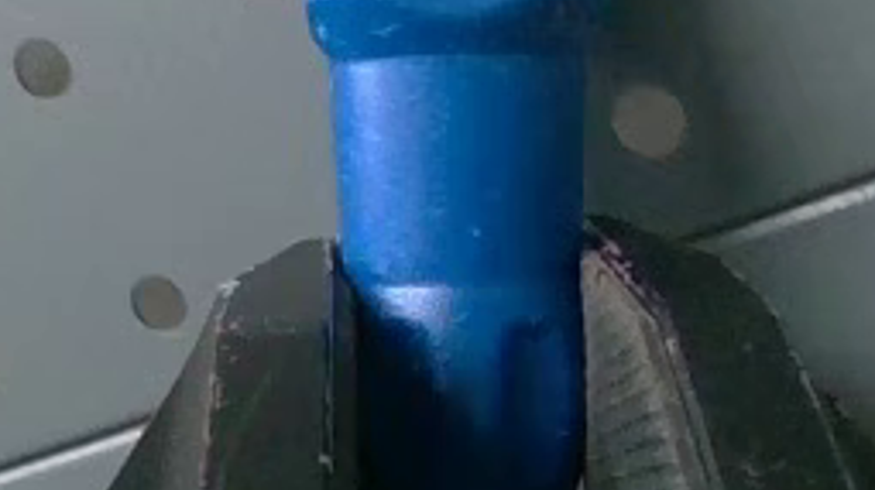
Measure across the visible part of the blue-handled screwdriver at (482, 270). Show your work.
Actual size ~ 1.6 cm
Endpoints: (344, 270), (578, 270)
Size in pixels = 578 - 344 = 234 px
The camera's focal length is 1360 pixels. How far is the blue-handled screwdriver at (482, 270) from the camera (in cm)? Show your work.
Distance from the camera = focal length * actual size / size in pixels = 1360 * 1.6 / 234 = 9.3 cm
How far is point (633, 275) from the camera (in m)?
0.09
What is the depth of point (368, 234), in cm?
9.2
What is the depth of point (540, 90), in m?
0.09
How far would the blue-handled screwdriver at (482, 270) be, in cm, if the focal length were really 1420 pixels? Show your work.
Distance from the camera = focal length * actual size / size in pixels = 1420 * 1.6 / 234 = 9.7 cm
